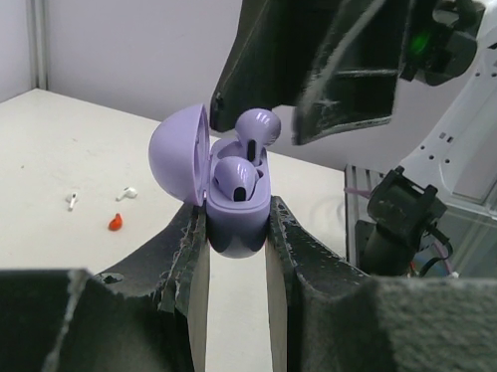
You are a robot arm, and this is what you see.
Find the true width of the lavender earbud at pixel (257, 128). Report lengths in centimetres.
Approx. 1.4 cm
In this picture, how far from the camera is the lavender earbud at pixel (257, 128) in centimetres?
Approx. 13.3 cm
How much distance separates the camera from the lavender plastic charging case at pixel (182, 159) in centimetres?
Approx. 11.5 cm
